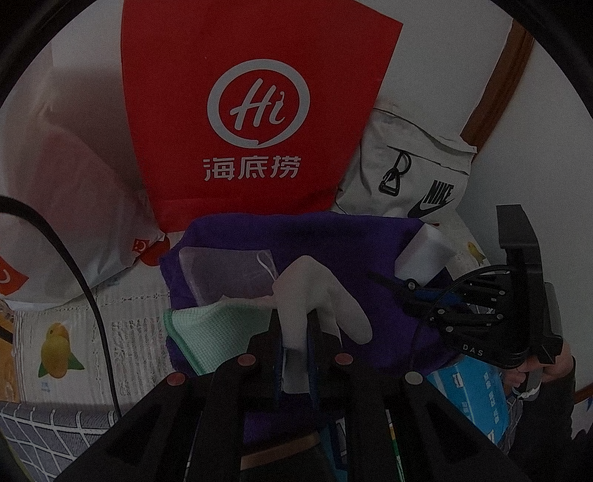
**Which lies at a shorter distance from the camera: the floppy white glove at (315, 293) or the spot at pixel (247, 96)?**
floppy white glove at (315, 293)

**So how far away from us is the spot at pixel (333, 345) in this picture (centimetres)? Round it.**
8

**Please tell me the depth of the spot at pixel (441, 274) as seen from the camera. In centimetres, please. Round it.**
28

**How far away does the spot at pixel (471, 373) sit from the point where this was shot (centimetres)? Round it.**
17

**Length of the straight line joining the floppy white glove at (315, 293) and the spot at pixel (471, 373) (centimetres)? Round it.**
22

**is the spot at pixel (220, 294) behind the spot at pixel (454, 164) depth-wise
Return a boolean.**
False

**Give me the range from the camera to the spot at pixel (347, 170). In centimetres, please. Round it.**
29

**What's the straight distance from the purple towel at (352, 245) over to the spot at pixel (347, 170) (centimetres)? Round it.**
10

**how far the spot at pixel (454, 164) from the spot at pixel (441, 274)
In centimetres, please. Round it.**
21

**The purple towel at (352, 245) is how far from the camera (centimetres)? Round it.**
30

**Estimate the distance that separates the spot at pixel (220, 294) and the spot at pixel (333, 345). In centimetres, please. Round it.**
13

